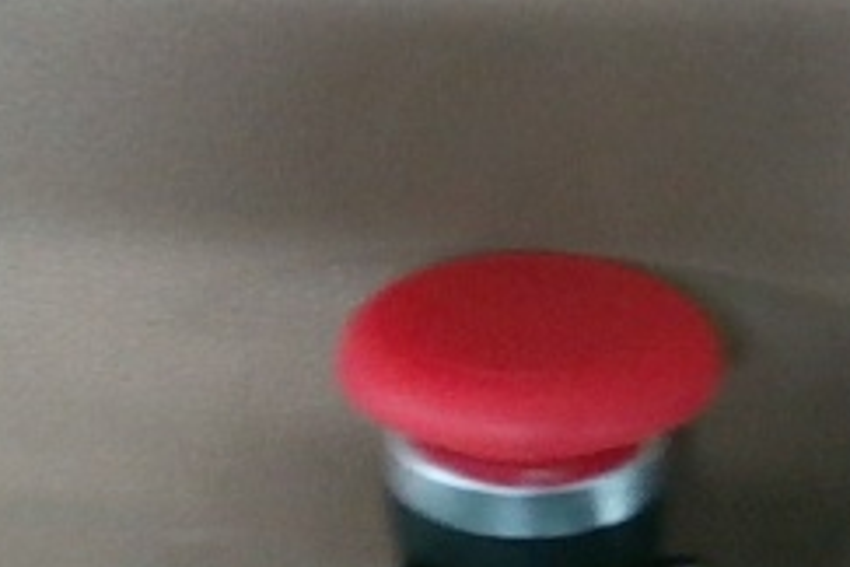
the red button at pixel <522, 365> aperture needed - 39 millimetres
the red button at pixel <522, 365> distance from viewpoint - 136 millimetres
